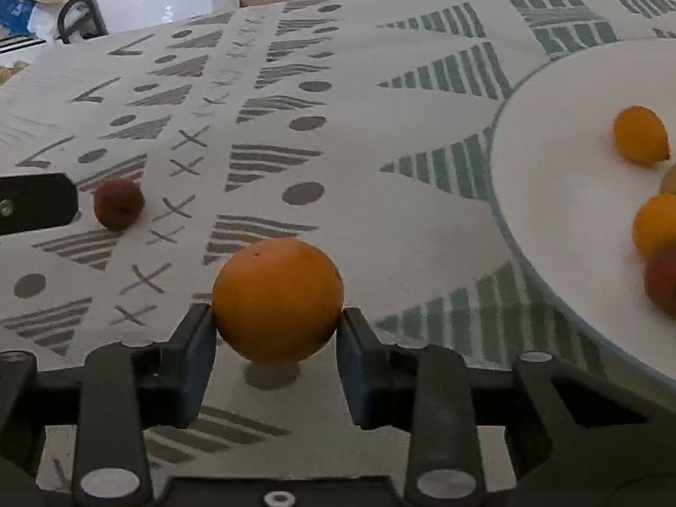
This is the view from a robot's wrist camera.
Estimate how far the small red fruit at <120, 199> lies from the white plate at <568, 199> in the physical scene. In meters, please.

approximately 0.194 metres

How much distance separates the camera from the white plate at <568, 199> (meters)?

approximately 0.190 metres

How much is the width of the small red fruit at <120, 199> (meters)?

approximately 0.024 metres

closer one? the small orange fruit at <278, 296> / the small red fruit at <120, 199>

the small orange fruit

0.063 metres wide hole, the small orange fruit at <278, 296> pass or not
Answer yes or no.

yes

